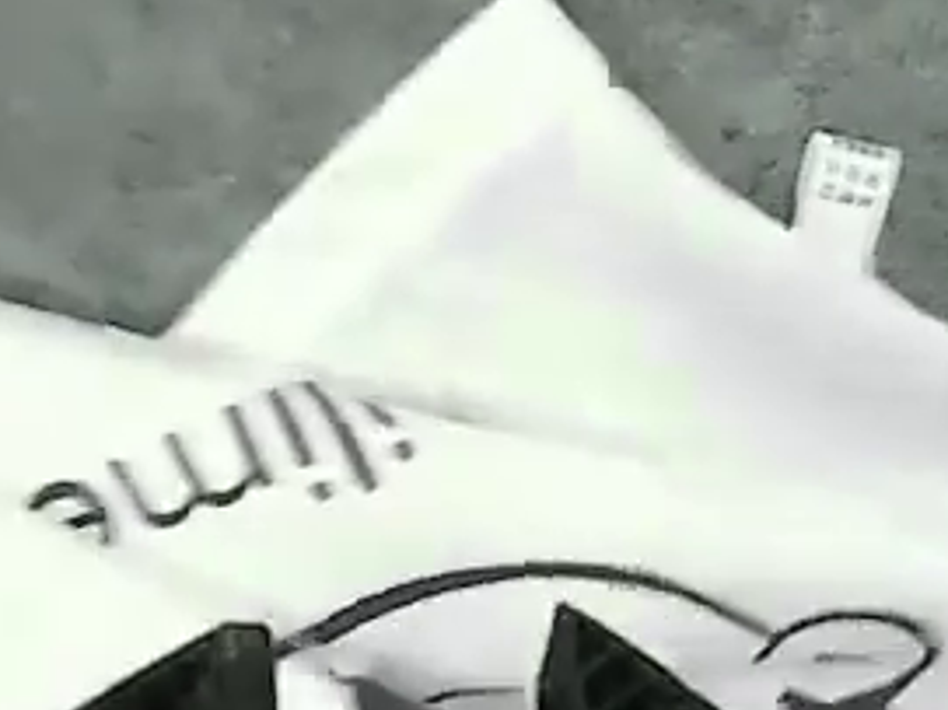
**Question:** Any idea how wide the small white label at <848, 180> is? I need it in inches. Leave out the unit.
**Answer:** 0.5

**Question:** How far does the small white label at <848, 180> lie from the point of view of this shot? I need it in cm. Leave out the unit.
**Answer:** 22.2

